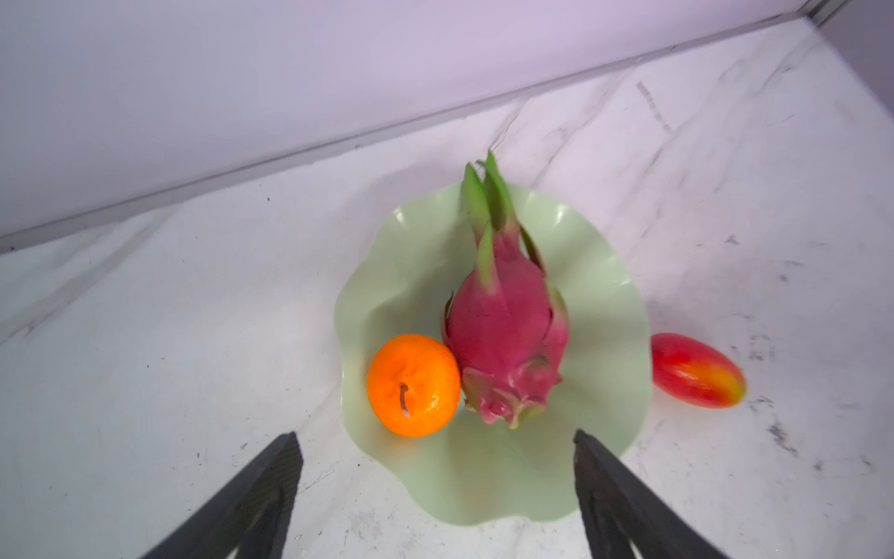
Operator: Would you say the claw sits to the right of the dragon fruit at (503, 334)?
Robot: no
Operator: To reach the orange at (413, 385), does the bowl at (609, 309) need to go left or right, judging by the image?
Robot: left
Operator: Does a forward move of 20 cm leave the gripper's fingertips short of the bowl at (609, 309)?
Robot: no
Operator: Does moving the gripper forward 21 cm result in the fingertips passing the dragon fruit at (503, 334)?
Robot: yes
